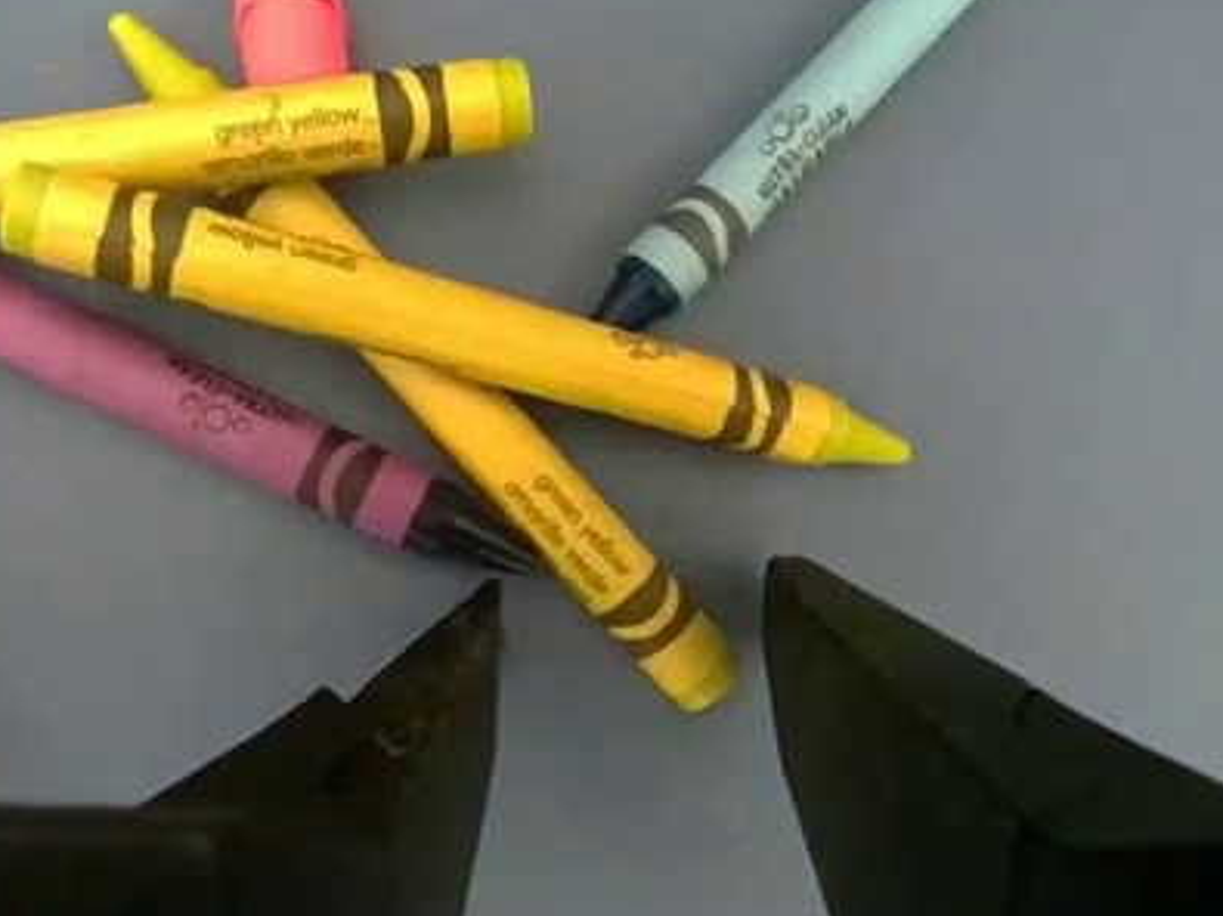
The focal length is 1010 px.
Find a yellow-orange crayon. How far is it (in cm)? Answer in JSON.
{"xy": [103, 230], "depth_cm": 8.5}
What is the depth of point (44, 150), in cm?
8.8
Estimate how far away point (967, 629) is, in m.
0.11
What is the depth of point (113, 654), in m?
0.10
